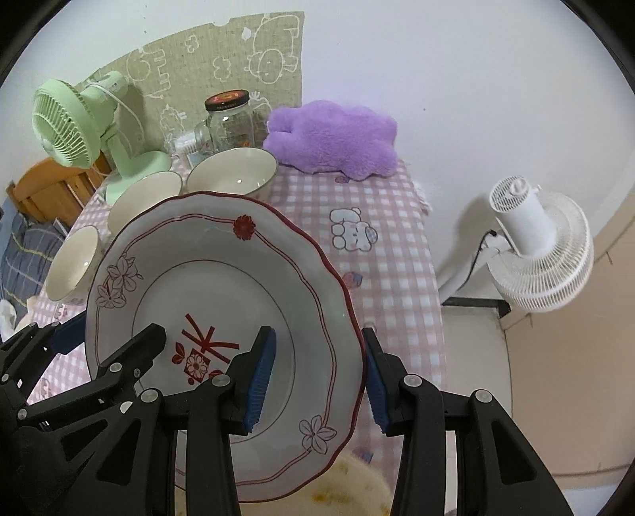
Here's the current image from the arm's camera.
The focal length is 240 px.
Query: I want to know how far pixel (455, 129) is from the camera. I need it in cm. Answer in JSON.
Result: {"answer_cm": 36.6}
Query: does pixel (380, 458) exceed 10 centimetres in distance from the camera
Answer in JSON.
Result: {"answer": true}
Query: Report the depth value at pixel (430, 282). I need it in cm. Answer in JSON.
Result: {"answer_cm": 28.8}
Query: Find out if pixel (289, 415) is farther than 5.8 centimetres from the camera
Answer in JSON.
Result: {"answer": true}
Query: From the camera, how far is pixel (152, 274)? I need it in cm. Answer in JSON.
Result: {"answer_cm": 12.8}
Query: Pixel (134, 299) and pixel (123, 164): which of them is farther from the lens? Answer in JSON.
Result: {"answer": "pixel (123, 164)"}
